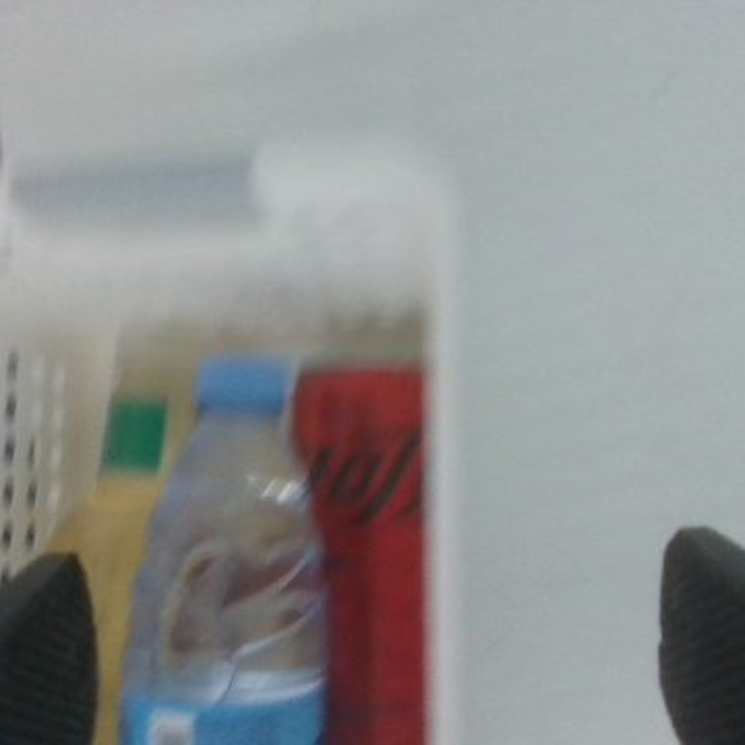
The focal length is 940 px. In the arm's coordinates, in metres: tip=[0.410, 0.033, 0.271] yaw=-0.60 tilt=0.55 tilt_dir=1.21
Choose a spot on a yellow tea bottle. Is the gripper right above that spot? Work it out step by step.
Yellow tea bottle: pixel (123, 487)
Spot straight below the gripper: (467, 557)
Offset right in the picture ≈ -0.123 m
Offset up in the picture ≈ 0.030 m
Picture right, in the arm's axes = (cos(yaw), sin(yaw)) = (cos(-0.60), sin(-0.60)) = (0.825, -0.565)
Picture up, in the arm's axes = (-sin(yaw), cos(yaw)) = (0.565, 0.825)
Move = offset right × picture right + offset up × picture up = -0.123 × (0.825, -0.565) + 0.030 × (0.565, 0.825) = (-0.085, 0.094) m
New position = tip + move = (0.410, 0.033) + (-0.085, 0.094) = (0.325, 0.127) m
Distance to move = √((-0.085)² + 0.094²) = 0.127 m
Lined up (within 0.02 m)? 0.127 ≥ 0.02, so no
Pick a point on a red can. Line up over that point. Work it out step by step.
Red can: pixel (371, 520)
Spot straight below the gripper: (467, 557)
Offset right in the picture ≈ -0.027 m
Offset up in the picture ≈ 0.014 m
Picture right, in the arm's axes = (cos(yaw), sin(yaw)) = (cos(-0.60), sin(-0.60)) = (0.825, -0.565)
Picture up, in the arm's axes = (-sin(yaw), cos(yaw)) = (0.565, 0.825)
Move = offset right × picture right + offset up × picture up = -0.027 × (0.825, -0.565) + 0.014 × (0.565, 0.825) = (-0.014, 0.027) m
New position = tip + move = (0.410, 0.033) + (-0.014, 0.027) = (0.396, 0.060) m
Distance to move = √((-0.014)² + 0.027²) = 0.030 m
Lined up before the move (within 0.02 m)? 0.030 ≥ 0.02, so no
